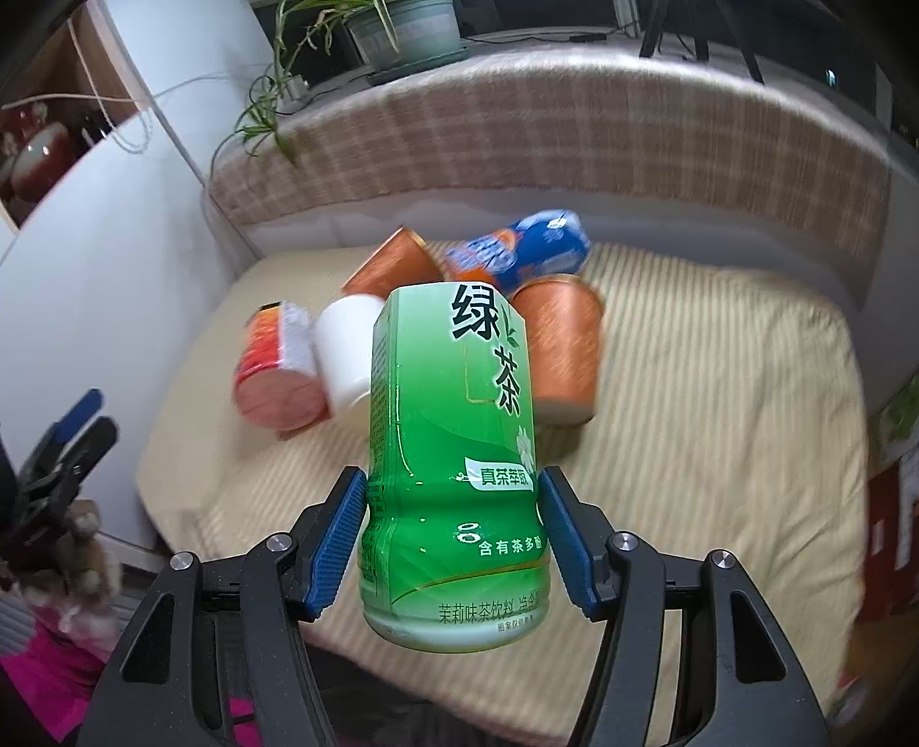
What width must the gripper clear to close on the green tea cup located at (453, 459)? around 5.0 centimeters
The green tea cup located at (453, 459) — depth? around 9.3 centimeters
